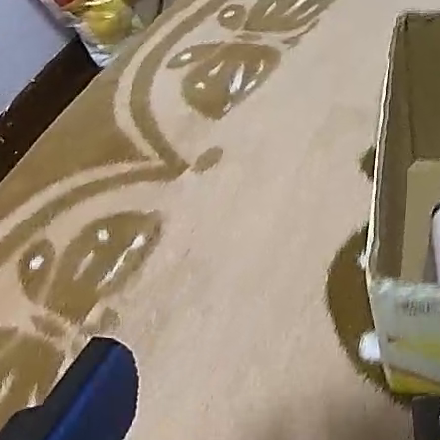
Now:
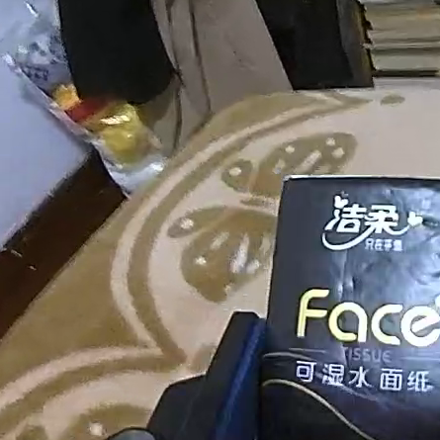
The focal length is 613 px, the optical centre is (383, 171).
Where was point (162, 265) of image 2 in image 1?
[163, 92]
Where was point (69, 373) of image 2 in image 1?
[75, 189]
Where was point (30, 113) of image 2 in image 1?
[13, 0]
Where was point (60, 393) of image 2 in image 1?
[67, 207]
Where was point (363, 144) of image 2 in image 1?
out of view
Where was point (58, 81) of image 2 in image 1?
out of view
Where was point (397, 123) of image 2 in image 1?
out of view
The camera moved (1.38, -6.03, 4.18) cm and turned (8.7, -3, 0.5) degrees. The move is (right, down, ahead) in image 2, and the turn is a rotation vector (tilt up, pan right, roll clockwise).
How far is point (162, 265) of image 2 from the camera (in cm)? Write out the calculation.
In image 1: (163, 92)
Lens distortion: too large to triangulate
Estimated depth ≈ 43.3 cm
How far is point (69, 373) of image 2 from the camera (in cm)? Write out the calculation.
In image 1: (75, 189)
Lens distortion: too large to triangulate
Estimated depth ≈ 35.8 cm
